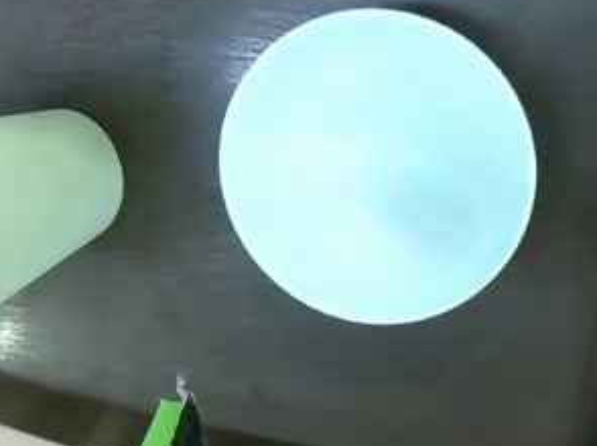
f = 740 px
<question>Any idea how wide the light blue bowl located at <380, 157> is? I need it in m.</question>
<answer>Approximately 0.113 meters.</answer>
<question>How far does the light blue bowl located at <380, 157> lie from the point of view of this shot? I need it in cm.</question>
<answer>The camera is 26.3 centimeters from the light blue bowl located at <380, 157>.</answer>
